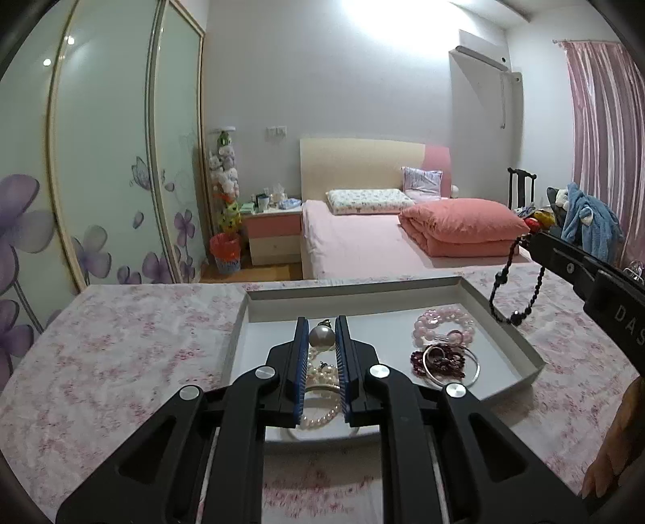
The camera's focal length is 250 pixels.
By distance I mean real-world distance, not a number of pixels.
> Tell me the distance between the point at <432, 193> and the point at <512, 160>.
1.50 m
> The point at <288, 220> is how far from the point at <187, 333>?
1.70 m
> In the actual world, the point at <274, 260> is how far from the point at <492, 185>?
2.59 m
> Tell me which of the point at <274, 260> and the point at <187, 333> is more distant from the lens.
the point at <274, 260>
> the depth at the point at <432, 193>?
2.07 m
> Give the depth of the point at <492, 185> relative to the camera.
2.33 m
